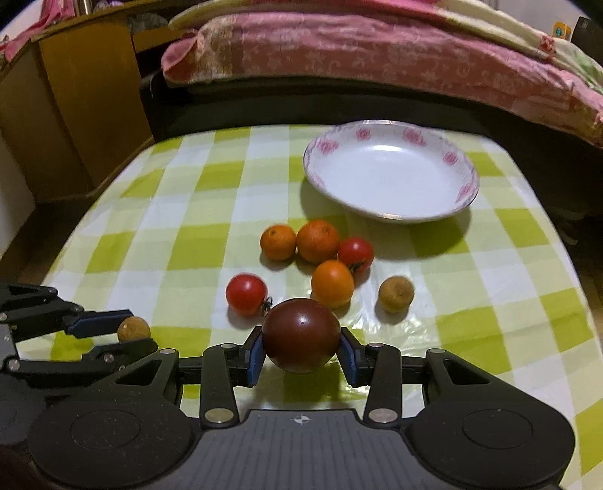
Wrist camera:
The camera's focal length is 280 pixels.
the red tomato seen at (245, 290) or the white flowered plate in front = The red tomato
the red tomato seen at (245, 290) physical width = 3 centimeters
